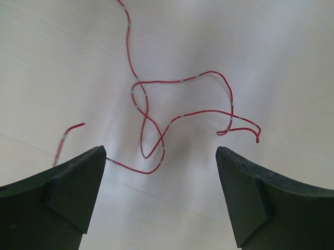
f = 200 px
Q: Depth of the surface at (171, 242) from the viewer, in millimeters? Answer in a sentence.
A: Measured from the camera, the surface at (171, 242) is 210 mm away.
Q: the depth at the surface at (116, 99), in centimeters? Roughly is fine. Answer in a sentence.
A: The depth of the surface at (116, 99) is 19 cm.
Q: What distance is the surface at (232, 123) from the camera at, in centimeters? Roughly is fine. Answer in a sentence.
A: The distance from the camera to the surface at (232, 123) is 19 cm.
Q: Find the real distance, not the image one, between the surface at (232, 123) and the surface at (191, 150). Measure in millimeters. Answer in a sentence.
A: The distance of the surface at (232, 123) from the surface at (191, 150) is about 46 mm.
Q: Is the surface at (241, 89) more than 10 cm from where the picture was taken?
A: yes
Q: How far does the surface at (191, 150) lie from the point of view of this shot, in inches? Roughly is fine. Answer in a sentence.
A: From where the picture was taken, the surface at (191, 150) is about 8 in away.
